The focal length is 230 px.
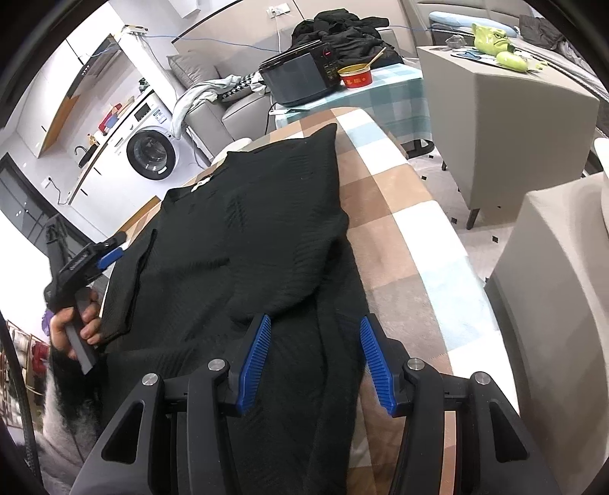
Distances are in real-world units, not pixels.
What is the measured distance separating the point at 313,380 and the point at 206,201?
1.125ft

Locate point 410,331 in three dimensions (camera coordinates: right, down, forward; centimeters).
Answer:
(7.2, 5.0, 15.6)

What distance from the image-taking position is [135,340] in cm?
27.3

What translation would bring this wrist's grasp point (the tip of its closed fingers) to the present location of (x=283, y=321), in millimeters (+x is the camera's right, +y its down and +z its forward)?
(-26, 12, 59)

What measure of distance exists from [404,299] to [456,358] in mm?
62

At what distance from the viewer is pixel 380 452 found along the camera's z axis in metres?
0.115

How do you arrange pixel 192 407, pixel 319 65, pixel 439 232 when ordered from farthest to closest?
1. pixel 319 65
2. pixel 439 232
3. pixel 192 407

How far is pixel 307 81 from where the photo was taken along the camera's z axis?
693 mm

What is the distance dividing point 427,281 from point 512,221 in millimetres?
717

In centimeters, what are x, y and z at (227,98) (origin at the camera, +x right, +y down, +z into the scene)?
(-62.2, -118.5, 130.0)

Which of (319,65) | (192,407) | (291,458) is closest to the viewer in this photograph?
(192,407)

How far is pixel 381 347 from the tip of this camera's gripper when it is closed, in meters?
0.049

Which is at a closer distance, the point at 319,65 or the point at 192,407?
the point at 192,407

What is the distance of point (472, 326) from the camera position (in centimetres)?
13.7

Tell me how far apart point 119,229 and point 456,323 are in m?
3.264

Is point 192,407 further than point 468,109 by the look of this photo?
No

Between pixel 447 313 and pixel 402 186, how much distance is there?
144 millimetres

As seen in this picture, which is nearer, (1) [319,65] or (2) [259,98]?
(1) [319,65]

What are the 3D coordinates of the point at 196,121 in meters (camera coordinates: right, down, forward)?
(-0.785, -0.957, 1.225)

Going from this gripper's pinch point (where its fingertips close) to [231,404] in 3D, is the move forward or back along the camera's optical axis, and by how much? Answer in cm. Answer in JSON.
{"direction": "back", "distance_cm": 6.6}

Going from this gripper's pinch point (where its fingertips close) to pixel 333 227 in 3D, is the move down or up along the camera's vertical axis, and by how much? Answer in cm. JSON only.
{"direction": "up", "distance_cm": 6.6}

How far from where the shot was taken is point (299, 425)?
140 mm

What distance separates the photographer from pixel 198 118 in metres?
1.210

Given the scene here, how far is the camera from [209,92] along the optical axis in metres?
1.176

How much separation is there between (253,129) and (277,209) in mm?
1438

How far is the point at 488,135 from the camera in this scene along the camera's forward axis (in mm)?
339

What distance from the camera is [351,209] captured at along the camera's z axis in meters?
0.239
